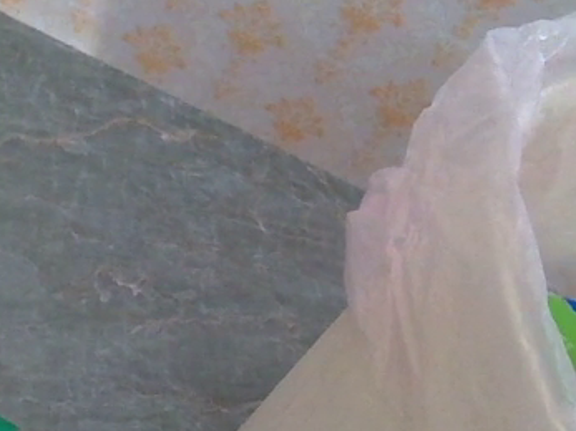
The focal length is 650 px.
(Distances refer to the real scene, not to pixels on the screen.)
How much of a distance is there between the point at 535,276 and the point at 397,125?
0.448 m

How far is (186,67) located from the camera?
594 millimetres

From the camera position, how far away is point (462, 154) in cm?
19.4

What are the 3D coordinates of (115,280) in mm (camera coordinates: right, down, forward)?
(-127, 48, 468)

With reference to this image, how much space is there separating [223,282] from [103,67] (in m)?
0.241

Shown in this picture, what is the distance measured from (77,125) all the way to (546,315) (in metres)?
0.463

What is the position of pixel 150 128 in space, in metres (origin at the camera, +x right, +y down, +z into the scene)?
(-0.123, -0.077, 0.577)

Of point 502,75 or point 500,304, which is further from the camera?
point 502,75

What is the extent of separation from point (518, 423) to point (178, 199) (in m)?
0.418

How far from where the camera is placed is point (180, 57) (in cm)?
58.9

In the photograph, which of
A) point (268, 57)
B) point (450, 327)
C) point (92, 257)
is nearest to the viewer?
point (450, 327)

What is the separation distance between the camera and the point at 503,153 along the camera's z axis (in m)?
0.181

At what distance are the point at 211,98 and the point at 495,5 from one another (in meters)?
0.243

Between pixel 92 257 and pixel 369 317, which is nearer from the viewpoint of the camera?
pixel 369 317

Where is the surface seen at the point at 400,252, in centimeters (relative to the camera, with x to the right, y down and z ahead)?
(3.4, 1.2, 21.0)

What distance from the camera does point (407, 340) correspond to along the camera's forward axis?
194 millimetres

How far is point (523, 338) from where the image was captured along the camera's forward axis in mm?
157

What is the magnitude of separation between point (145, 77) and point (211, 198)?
0.141m

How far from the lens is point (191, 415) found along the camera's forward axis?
43.1cm

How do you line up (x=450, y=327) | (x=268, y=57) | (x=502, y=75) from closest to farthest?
(x=450, y=327)
(x=502, y=75)
(x=268, y=57)

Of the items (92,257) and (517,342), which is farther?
(92,257)

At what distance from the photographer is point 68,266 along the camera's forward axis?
457 mm

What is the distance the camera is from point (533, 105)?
0.708 ft
